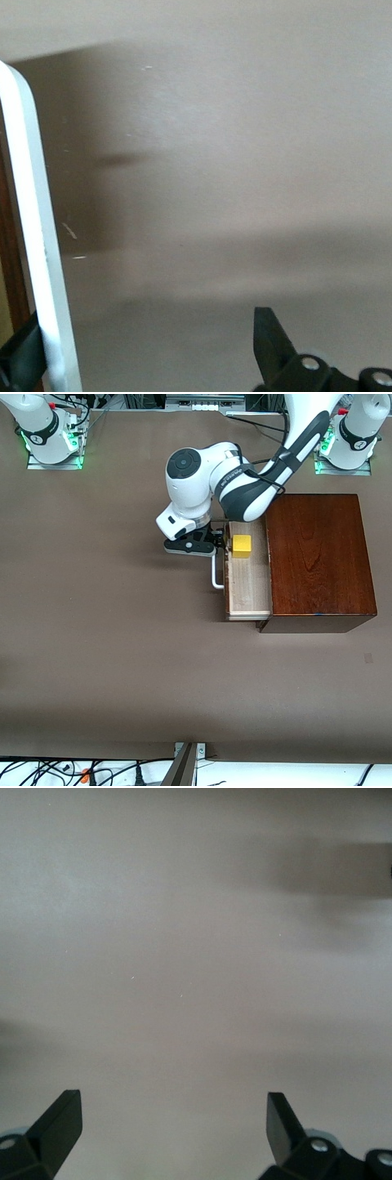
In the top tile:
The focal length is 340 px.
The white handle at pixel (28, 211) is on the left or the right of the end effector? I'd say left.
